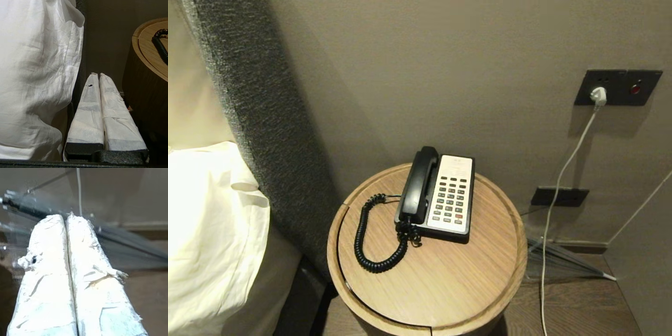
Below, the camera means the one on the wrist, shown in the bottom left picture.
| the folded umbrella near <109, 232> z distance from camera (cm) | 82.2 |
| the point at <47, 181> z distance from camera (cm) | 74.5 |
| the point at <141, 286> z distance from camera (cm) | 84.2 |
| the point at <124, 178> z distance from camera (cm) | 75.1 |
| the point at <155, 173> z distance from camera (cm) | 74.1 |
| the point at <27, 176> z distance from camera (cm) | 73.0 |
